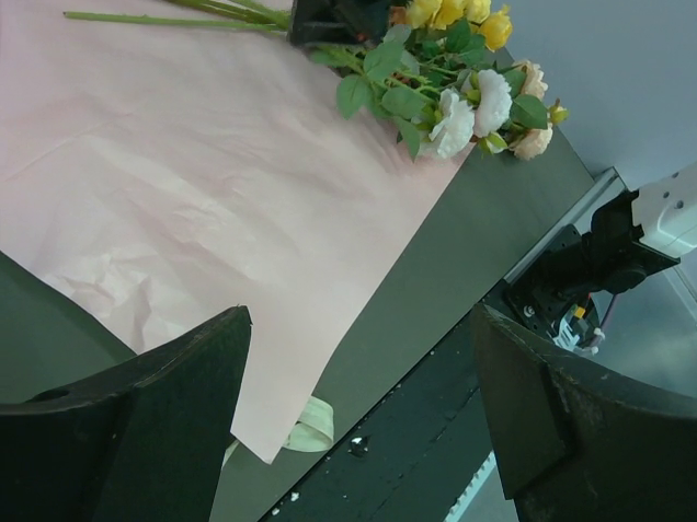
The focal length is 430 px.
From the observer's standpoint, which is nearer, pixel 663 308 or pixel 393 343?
pixel 393 343

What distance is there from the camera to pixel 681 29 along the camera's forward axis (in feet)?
1.908

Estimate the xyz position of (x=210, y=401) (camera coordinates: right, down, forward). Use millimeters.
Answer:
(-36, 37, 113)

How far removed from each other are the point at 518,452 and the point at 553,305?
0.476 m

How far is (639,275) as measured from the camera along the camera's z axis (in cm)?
43.0

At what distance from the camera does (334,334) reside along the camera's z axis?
389mm

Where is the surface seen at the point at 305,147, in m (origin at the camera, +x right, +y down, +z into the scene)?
(-0.044, -0.116, 0.437)

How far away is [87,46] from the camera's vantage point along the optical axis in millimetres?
362

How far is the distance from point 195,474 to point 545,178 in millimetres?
647

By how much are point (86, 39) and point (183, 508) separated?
1.334 ft

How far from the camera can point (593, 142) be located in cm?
73.2

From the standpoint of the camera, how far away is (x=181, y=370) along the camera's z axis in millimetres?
95

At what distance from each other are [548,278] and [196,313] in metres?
0.420

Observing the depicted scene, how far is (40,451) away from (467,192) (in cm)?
52.9

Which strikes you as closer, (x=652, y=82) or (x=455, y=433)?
(x=455, y=433)

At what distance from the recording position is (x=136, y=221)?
1.061 ft

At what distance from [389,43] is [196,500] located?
1.331 feet

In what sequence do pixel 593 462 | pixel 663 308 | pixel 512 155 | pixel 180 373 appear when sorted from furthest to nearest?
pixel 663 308 → pixel 512 155 → pixel 180 373 → pixel 593 462

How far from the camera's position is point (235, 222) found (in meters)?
0.374

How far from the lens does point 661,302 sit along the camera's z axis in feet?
2.206

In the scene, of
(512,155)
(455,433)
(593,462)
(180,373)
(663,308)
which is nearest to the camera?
(593,462)

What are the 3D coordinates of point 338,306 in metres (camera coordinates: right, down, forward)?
(-0.010, 0.043, 0.399)

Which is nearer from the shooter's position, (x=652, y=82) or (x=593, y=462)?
(x=593, y=462)
